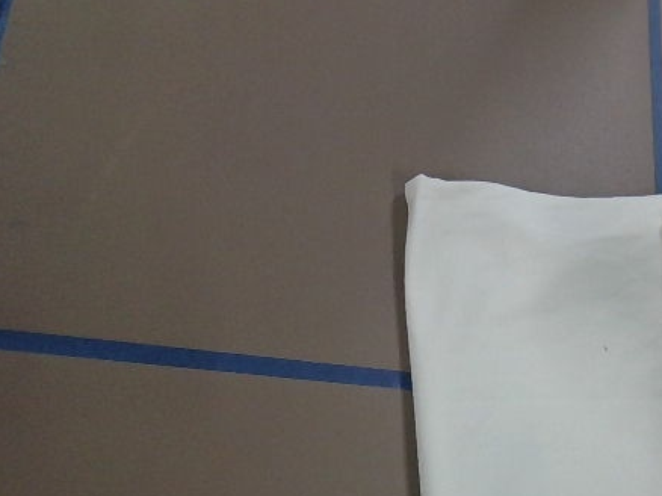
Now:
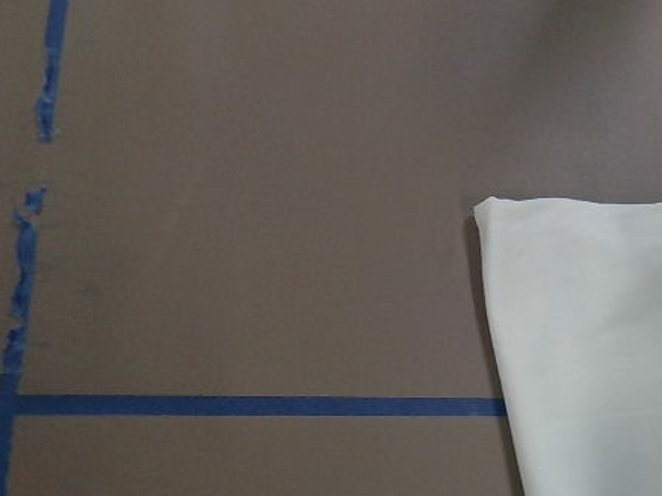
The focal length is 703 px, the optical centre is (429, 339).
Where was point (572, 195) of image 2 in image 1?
[504, 182]
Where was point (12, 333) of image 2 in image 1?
out of view
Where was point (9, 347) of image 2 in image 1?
out of view
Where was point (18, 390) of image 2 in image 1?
out of view
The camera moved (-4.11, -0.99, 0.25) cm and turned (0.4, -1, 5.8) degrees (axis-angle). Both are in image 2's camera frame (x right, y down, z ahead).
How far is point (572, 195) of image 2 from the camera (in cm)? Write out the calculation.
In image 1: (504, 182)
Lens distortion: small
Without the rotation = (504, 182) rotated by (-0.4, 1, -5.8) degrees = (500, 179)
Disparity in x = 500 - 572 = -72 px
Pixels from centre = 500 - 429 = 71 px
Depth = (focal length * move right - pixels from centre * move ahead) / disparity = (703 * (-4.11) - 71 * 0.25) / (-72) = (-2889.33 - 17.75) / (-72) = -2907.08 / (-72) = 40.4 cm
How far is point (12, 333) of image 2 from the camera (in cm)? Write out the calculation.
In image 1: out of view, so can't triangulate
Estimated depth ≈ 34.8 cm
